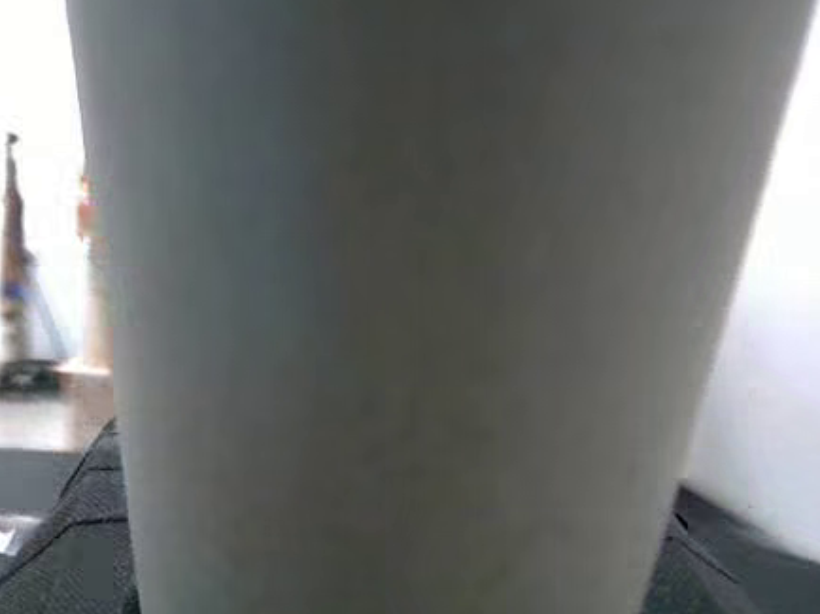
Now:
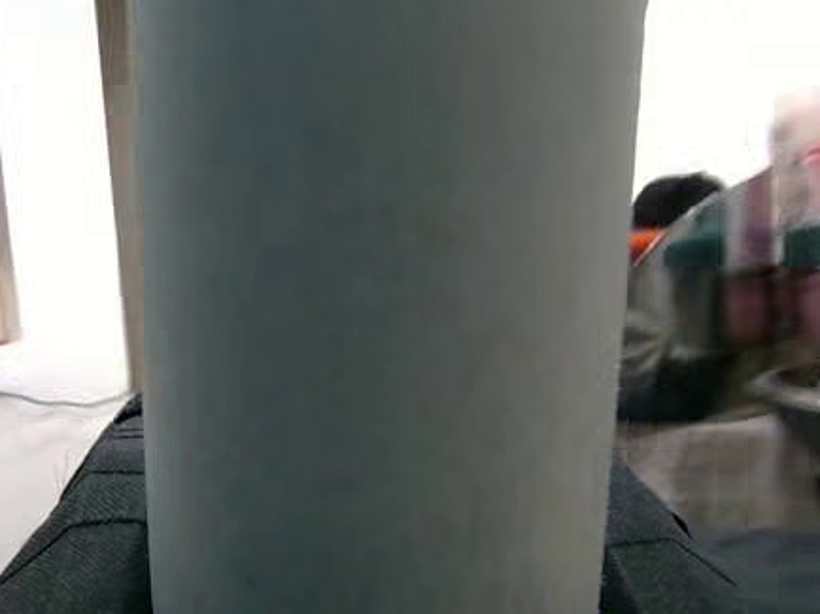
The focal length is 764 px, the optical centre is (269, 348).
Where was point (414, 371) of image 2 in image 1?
out of view
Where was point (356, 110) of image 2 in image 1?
out of view
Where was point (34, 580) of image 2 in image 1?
on the gripper
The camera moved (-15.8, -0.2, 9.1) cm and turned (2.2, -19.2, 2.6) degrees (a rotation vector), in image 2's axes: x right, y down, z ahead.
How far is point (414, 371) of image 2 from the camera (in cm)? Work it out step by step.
Match in image 1: out of view, so can't triangulate
Depth by eye ≈ 5.4 cm
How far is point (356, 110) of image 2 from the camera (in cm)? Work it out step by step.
Match in image 1: out of view, so can't triangulate
Depth by eye ≈ 5.5 cm
